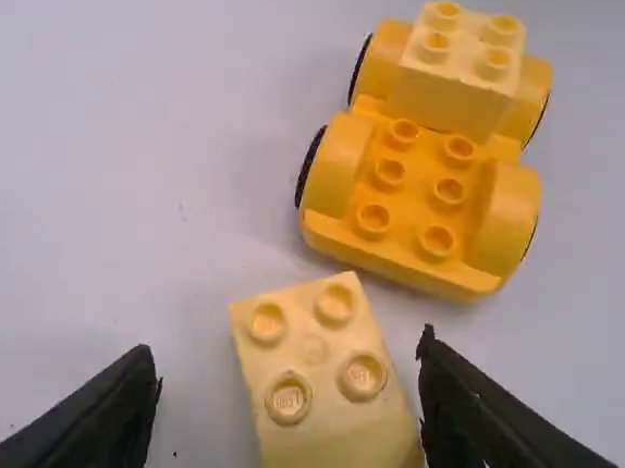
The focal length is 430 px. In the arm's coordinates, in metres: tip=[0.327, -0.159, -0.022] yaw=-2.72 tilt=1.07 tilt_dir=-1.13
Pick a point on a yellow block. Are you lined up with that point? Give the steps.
Yellow block: at (329, 381)
Spot straight below the gripper: (288, 365)
Error right in the image ≈ 0.008 m
Error up in the image ≈ -0.004 m
Image right, in the arm's axes = (cos(yaw), sin(yaw)) = (cos(-2.72), sin(-2.72)) = (-0.912, -0.409)
Image up, in the arm's axes = (-sin(yaw), cos(yaw)) = (0.409, -0.912)
Move = error right × image right + error up × image up = 0.008 × (-0.912, -0.409) + (-0.004) × (0.409, -0.912) = (-0.009, 0.000) m
Target = tip + move = (0.327, -0.159) + (-0.009, 0.000) = (0.318, -0.159) m
Distance to move = √((-0.009)² + 0.000²) = 0.009 m
Lined up (within 0.02 m)? 0.009 < 0.02, so yes
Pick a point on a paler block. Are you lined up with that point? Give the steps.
Paler block: at (458, 66)
Spot straight below the gripper: (288, 365)
Error right in the image ≈ 0.048 m
Error up in the image ≈ 0.073 m
Image right, in the arm's axes = (cos(yaw), sin(yaw)) = (cos(-2.72), sin(-2.72)) = (-0.912, -0.409)
Image up, in the arm's axes = (-sin(yaw), cos(yaw)) = (0.409, -0.912)
Move = error right × image right + error up × image up = 0.048 × (-0.912, -0.409) + 0.073 × (0.409, -0.912) = (-0.014, -0.086) m
Target = tip + move = (0.327, -0.159) + (-0.014, -0.086) = (0.313, -0.245) m
Distance to move = √((-0.014)² + (-0.086)²) = 0.087 m
Lined up (within 0.02 m)? 0.087 ≥ 0.02, so no
